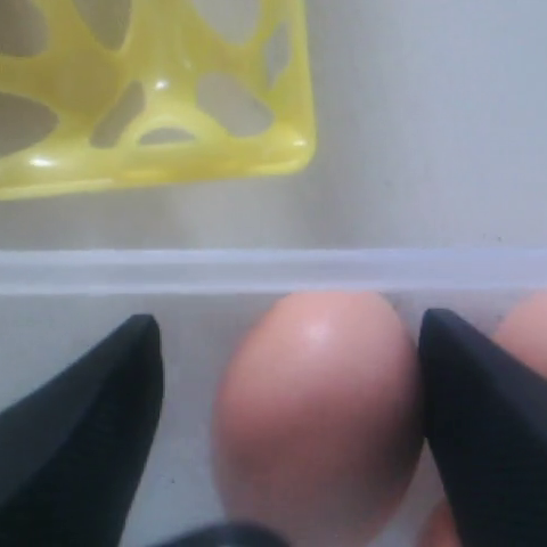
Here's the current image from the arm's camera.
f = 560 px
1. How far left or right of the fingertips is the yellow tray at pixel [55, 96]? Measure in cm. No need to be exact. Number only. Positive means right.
-6
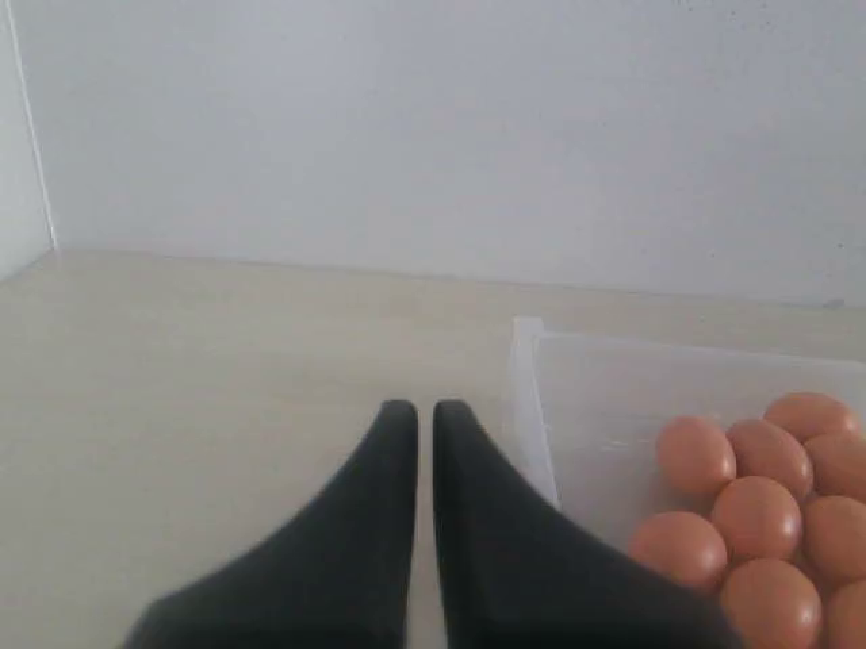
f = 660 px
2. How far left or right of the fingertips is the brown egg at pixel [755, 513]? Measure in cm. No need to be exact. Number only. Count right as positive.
16
